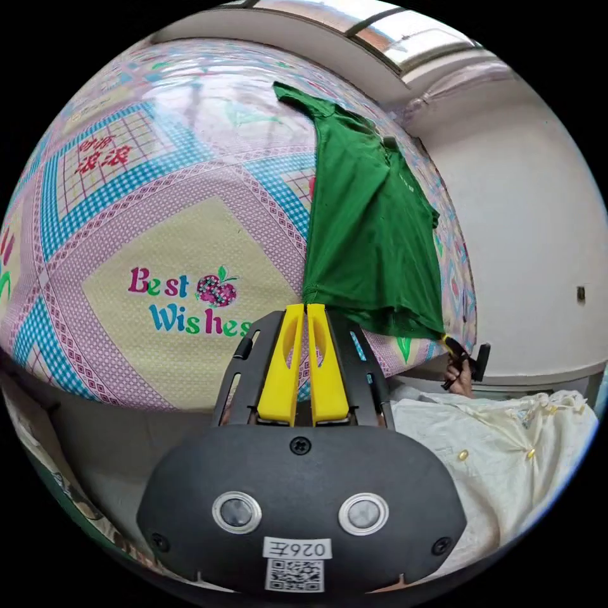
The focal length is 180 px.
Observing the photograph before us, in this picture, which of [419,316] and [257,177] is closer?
[257,177]

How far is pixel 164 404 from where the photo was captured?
0.119 metres

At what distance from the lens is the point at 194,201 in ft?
0.484

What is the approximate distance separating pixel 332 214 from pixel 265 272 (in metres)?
0.160

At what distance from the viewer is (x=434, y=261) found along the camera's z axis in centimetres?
47.3

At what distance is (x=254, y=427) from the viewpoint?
5.1cm

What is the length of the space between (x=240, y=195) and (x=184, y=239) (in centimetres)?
8.4

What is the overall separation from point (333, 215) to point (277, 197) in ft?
0.337

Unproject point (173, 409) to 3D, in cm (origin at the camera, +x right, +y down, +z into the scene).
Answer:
(-12.3, 9.3, 12.3)

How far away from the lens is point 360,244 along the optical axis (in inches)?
11.22

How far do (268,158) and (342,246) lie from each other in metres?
0.176

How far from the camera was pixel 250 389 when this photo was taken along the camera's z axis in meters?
0.069

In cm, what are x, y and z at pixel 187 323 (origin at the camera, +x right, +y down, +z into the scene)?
(-10.8, 1.2, 14.1)

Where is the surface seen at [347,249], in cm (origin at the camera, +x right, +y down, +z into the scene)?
(6.7, -9.5, 27.1)

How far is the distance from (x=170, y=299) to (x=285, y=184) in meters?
0.203

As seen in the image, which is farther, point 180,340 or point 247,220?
point 247,220

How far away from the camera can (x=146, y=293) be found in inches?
4.85

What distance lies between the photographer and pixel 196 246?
0.490 ft

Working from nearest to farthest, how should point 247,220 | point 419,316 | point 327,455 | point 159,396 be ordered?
point 327,455
point 159,396
point 247,220
point 419,316

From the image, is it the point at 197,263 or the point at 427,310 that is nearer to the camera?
the point at 197,263

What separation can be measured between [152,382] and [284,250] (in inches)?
7.66

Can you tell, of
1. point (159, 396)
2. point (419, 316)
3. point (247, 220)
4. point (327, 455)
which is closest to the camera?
point (327, 455)

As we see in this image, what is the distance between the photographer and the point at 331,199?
0.260 metres
